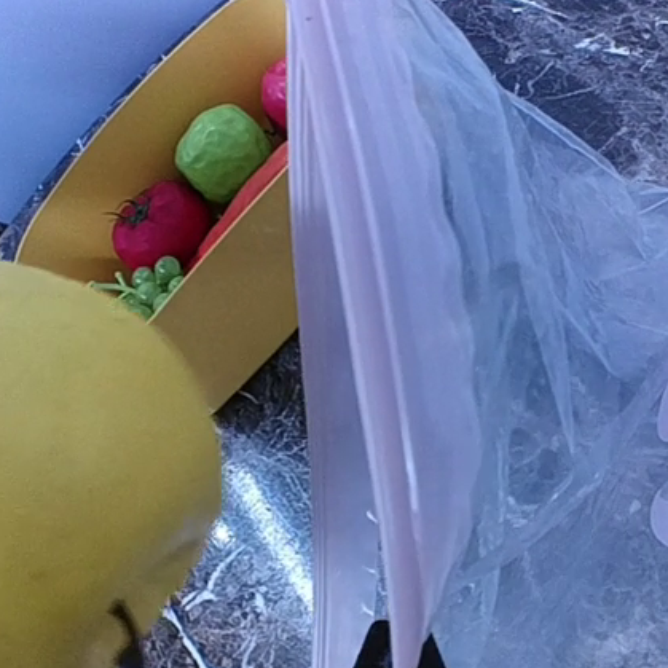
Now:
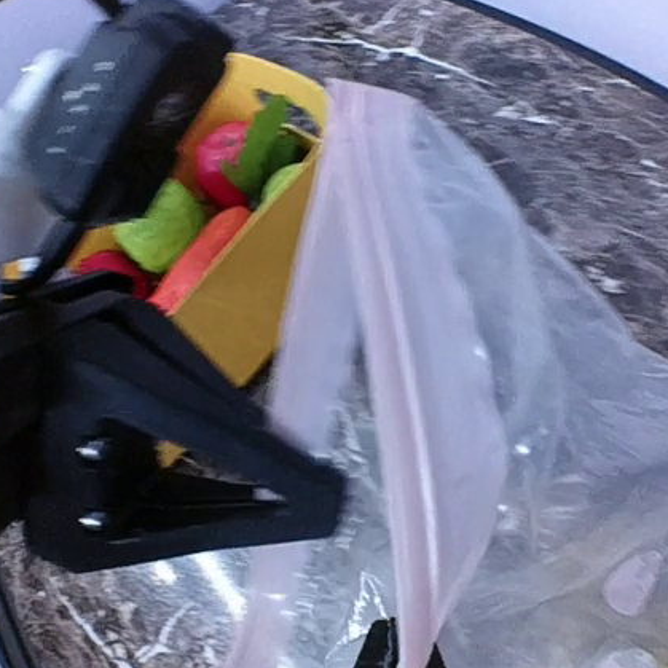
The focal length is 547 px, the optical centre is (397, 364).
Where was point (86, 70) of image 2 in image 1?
moved
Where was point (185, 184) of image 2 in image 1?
[248, 111]
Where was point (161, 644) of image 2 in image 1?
[209, 591]
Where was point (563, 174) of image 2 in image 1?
[647, 104]
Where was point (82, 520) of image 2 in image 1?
moved
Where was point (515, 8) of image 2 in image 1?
out of view
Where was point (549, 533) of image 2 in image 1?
[636, 477]
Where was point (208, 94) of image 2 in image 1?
moved
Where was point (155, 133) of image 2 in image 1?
moved
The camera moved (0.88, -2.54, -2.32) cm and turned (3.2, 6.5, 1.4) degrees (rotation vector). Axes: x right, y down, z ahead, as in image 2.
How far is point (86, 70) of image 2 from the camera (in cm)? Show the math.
In image 1: it moved, so can't triangulate
Estimated depth ≈ 8.7 cm
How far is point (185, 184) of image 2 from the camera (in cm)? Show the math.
In image 1: (248, 111)
Lens distortion: too large to triangulate
Estimated depth ≈ 41.9 cm
